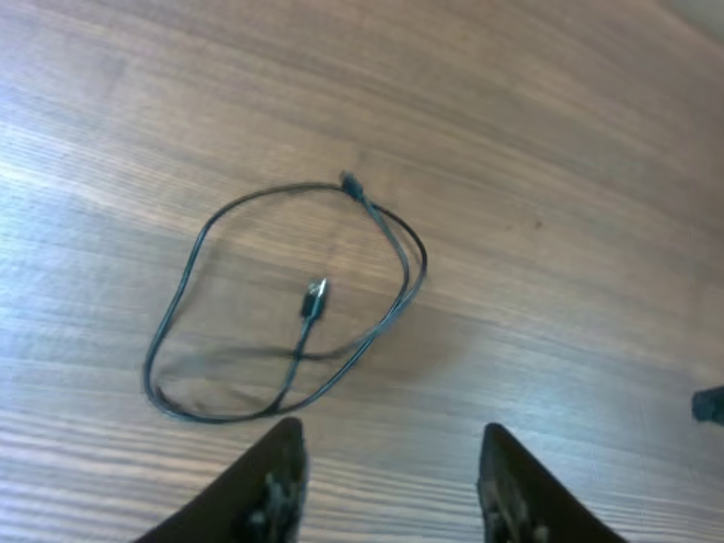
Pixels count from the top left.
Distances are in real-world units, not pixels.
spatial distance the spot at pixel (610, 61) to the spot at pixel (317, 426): 0.44 m.
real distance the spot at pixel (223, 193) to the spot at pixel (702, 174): 0.48 m.
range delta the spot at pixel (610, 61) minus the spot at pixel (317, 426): 0.13 m.
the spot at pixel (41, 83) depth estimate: 0.31 m.
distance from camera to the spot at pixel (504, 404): 0.38 m.
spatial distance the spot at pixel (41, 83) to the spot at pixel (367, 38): 0.22 m.
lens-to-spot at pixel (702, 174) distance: 0.49 m.
